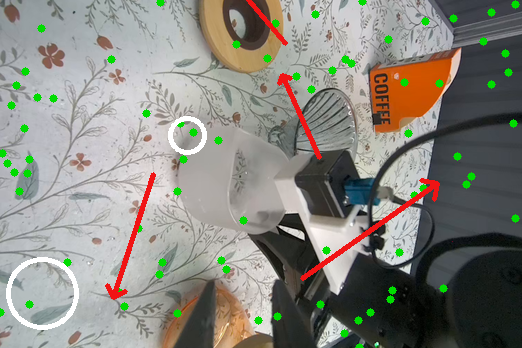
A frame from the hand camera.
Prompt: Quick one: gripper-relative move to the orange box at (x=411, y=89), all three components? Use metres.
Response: Roughly 0.282 m right, 0.013 m up and 0.330 m forward.

